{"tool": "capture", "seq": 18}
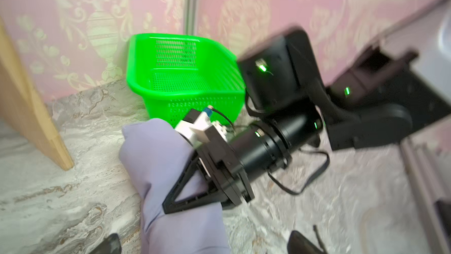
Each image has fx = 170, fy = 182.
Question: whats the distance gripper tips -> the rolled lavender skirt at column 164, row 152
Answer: around 14 centimetres

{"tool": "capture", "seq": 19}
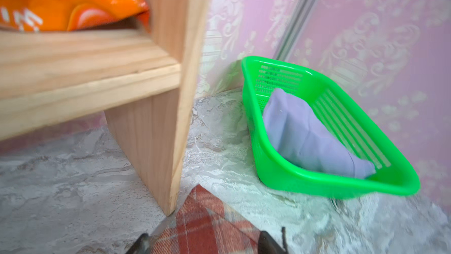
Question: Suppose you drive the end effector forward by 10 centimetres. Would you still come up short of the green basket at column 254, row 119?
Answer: yes

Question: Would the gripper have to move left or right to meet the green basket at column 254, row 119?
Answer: right

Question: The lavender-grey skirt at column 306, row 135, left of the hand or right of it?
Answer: right

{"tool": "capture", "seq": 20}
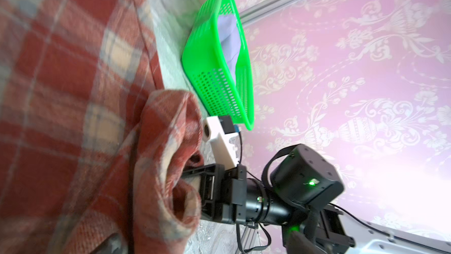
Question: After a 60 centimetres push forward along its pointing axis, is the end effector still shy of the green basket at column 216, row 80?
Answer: no

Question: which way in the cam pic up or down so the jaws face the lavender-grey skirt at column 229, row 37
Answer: up

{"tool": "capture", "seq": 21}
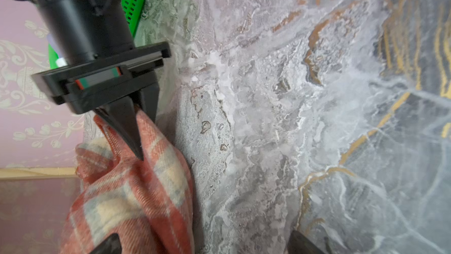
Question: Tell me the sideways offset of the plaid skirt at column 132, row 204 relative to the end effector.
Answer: left: 6 centimetres

